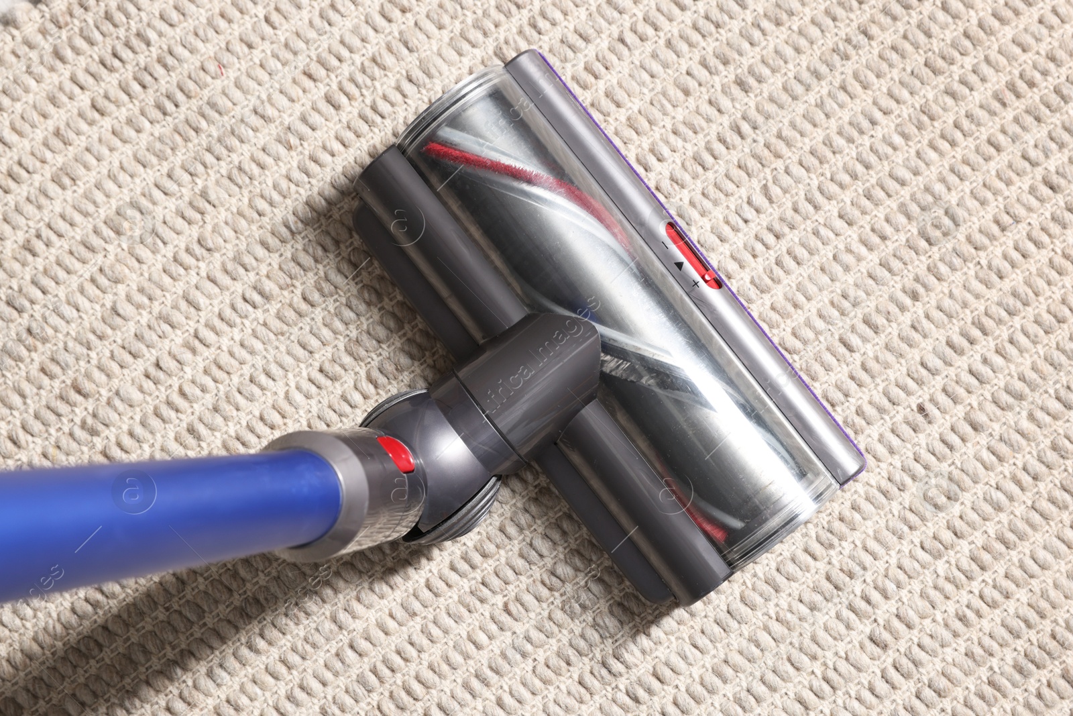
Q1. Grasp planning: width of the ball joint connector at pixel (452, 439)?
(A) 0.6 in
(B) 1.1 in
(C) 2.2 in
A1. C

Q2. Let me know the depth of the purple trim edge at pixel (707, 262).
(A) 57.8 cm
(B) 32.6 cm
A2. A

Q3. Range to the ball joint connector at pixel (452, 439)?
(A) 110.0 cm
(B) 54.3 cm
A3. B

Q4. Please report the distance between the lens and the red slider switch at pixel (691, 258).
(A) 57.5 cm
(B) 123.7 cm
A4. A

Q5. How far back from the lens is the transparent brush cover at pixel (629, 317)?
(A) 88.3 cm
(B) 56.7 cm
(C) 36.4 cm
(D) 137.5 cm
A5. B

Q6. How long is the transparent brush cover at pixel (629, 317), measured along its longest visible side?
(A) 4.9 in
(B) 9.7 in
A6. B

